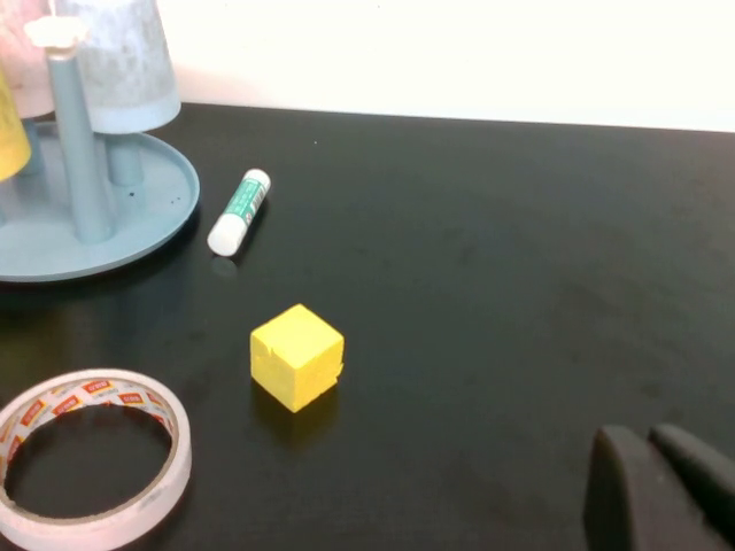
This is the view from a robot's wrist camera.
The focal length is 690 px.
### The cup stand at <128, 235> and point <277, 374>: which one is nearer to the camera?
Point <277, 374>.

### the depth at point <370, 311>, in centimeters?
42 cm.

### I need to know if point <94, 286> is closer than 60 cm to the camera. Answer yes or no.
Yes.

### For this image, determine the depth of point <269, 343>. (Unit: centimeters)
35 cm.

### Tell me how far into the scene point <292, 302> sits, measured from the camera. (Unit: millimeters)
418 mm.

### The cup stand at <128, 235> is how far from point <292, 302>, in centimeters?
12 cm.

